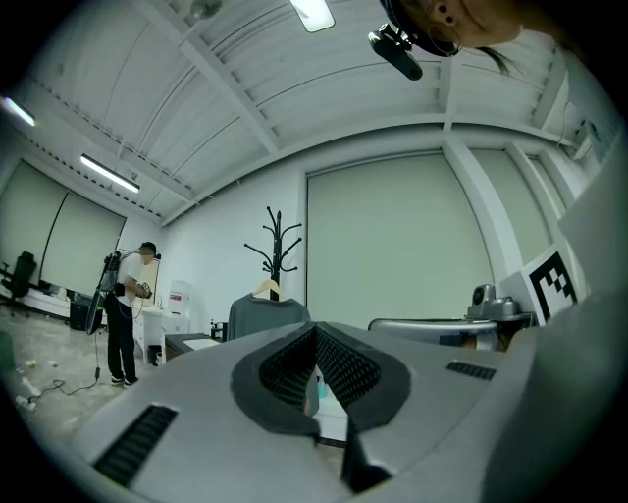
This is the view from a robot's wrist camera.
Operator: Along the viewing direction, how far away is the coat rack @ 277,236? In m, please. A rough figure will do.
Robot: Around 1.0 m.
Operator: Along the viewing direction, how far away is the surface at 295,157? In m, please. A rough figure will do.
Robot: Around 1.7 m.
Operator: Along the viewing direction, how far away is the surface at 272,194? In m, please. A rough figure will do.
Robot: Around 1.6 m.
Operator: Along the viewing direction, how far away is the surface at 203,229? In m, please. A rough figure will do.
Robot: Around 2.0 m.
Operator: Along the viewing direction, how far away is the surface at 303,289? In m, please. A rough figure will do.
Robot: Around 1.3 m.
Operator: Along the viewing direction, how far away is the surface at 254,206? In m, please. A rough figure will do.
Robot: Around 1.7 m.
